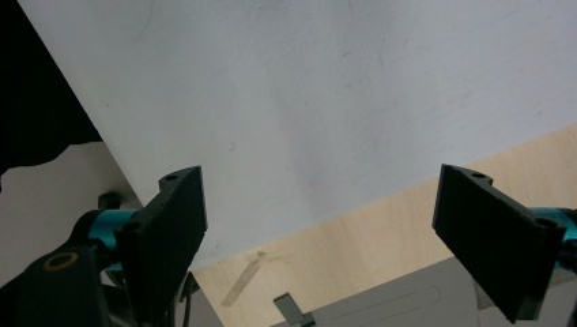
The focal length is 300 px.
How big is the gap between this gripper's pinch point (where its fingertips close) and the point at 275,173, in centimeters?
16.6

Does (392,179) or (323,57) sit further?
(392,179)

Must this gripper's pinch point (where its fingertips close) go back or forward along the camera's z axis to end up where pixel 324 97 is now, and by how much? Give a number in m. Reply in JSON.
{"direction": "forward", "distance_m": 0.148}

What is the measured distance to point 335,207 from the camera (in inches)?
11.54

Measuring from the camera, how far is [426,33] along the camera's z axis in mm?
253

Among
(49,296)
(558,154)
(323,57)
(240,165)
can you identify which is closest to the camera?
(49,296)

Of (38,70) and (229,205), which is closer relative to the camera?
(229,205)

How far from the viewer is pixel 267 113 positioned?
0.854 ft

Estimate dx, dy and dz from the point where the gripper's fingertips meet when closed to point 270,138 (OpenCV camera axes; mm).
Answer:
(-25, -29, 154)

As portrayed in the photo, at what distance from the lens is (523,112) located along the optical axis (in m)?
0.282

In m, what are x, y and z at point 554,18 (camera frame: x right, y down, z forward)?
(0.234, -0.127, 0.259)

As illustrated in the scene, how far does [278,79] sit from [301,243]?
17.5 centimetres

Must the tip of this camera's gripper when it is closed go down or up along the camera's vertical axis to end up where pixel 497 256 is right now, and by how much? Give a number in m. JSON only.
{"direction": "down", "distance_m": 0.018}

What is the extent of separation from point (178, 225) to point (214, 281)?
27.0cm

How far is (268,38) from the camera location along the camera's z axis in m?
0.242

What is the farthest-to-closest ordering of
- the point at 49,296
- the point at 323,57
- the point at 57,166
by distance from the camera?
the point at 57,166, the point at 323,57, the point at 49,296

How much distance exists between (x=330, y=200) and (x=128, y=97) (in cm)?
20.2

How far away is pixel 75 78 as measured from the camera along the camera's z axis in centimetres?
23.8

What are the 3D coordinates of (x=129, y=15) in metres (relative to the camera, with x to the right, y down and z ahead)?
(-0.123, -0.115, 0.228)

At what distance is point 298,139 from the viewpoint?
0.270m

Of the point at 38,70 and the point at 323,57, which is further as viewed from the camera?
the point at 38,70

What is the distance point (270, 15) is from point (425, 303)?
134.5 cm

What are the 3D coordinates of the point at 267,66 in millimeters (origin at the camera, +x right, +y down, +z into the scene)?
(-17, -81, 249)

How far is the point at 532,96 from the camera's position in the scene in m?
0.278

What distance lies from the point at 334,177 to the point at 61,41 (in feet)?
0.827

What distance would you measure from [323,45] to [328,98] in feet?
0.146

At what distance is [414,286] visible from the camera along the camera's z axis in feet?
3.902
